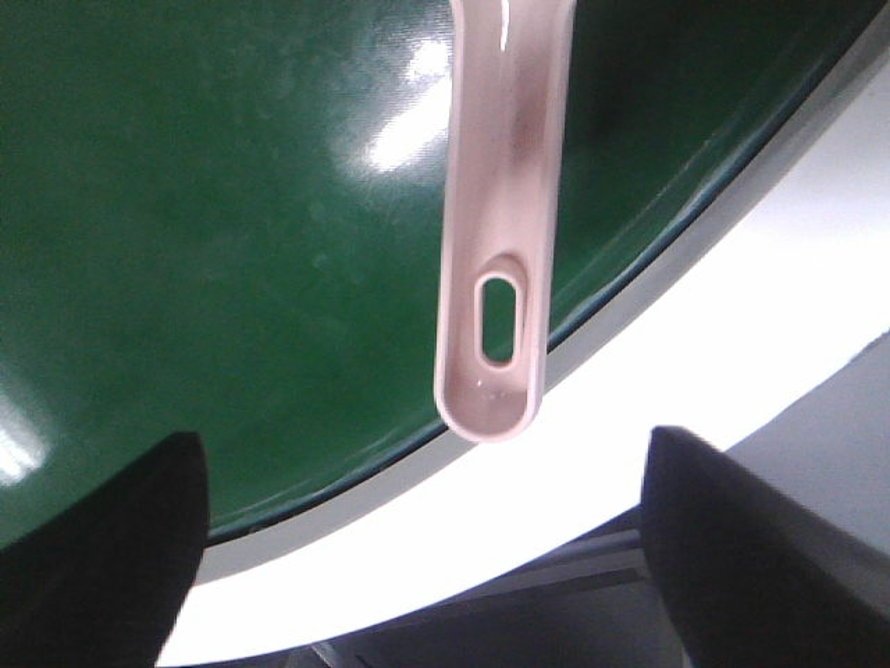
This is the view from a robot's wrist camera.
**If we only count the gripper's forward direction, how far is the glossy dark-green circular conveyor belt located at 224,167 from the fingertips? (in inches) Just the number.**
7.7

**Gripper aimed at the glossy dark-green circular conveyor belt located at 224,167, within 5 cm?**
no

